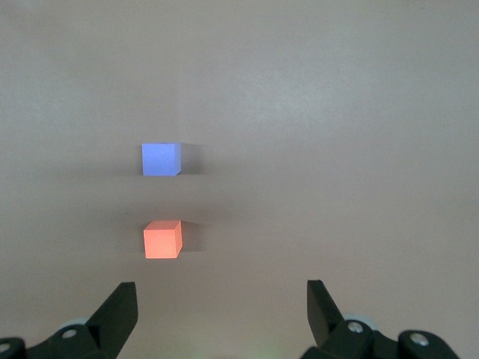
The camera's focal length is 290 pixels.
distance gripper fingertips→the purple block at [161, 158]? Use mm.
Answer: The purple block at [161, 158] is 411 millimetres away.
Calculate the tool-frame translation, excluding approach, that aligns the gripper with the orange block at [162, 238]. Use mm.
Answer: The sideways and vertical offset from the gripper's axis to the orange block at [162, 238] is 139 millimetres to the left and 101 millimetres down.
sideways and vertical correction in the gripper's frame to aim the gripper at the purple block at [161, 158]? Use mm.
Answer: The gripper should go 134 millimetres to the left and 56 millimetres up.
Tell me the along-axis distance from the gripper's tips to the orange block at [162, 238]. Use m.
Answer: It's 0.395 metres.
